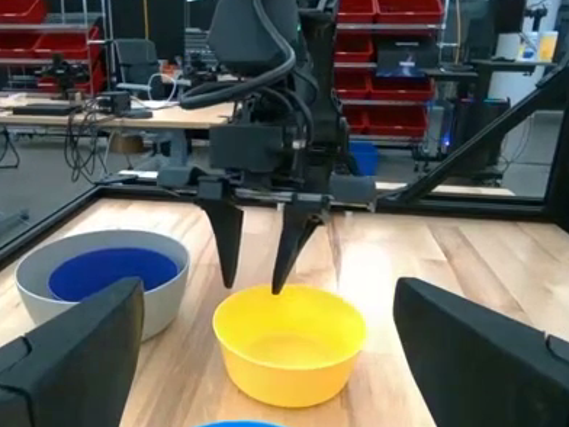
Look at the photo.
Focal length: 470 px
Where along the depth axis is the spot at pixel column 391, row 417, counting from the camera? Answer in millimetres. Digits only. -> 344
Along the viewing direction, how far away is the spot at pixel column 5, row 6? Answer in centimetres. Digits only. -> 340.8
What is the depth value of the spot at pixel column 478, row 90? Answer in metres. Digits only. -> 3.601
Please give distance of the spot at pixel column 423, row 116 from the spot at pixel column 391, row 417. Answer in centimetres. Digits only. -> 374.3
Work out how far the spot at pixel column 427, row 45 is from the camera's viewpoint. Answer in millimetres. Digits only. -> 3727
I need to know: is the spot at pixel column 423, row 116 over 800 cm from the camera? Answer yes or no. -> no
